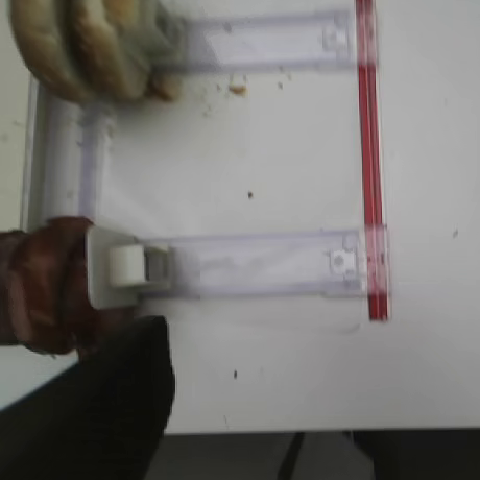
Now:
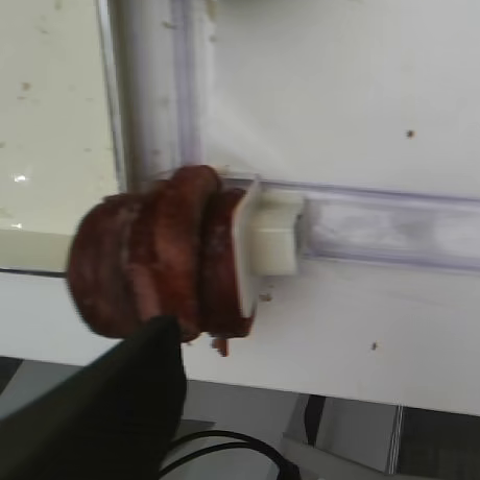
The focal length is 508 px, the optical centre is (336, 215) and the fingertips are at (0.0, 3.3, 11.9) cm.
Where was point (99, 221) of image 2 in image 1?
out of view
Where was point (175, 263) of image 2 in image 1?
[41, 264]
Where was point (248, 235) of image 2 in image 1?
[104, 255]
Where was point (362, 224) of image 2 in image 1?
[216, 265]
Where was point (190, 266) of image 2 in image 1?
[54, 269]
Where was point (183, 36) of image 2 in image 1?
[89, 149]
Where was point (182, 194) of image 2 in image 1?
[56, 224]
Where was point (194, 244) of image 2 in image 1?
[61, 258]
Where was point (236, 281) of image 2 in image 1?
[87, 279]
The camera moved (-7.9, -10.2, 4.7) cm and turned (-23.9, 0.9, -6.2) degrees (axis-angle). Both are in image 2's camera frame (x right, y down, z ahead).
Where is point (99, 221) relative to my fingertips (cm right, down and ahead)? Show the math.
Same point in image 1: out of view, so can't triangulate
Depth: about 16.7 cm
Right of the camera = (x - centre x) * depth / focal length = (99 - 336) * 16.7 / 508 = -7.8 cm
Down from the camera = (y - centre y) * depth / focal length = (221 - 215) * 16.7 / 508 = 0.2 cm
From the fingertips = (right, down, depth) - fingertips = (-7.8, 0.2, 16.7) - (0.0, 3.3, 11.9) = (-7.8, -3.1, 4.8) cm
Would the fingertips close on that exact spot? no
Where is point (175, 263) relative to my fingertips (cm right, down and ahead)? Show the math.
Same point in image 1: (41, 264)
Lens distortion: small
With the camera's turn undone = (41, 264) rotated by (23.9, -0.9, 6.2) degrees = (19, 10)
Shift in y = 10 - 263 = -253 px
Pixels from centre = 10 - 215 = -205 px
Depth = (focal length * move down - pixels from centre * move ahead) / shift = (508 * (-10.2) - (-205) * 4.7) / (-253) = (-5181.6 - (-963.5)) / (-253) = -4218.1 / (-253) = 16.7 cm
Right of the camera = (x - centre x) * depth / focal length = (175 - 336) * 16.7 / 508 = -5.3 cm
Down from the camera = (y - centre y) * depth / focal length = (263 - 215) * 16.7 / 508 = 1.6 cm
From the fingertips = (right, down, depth) - fingertips = (-5.3, 1.6, 16.7) - (0.0, 3.3, 11.9) = (-5.3, -1.7, 4.8) cm
Would the fingertips close on that exact spot? no
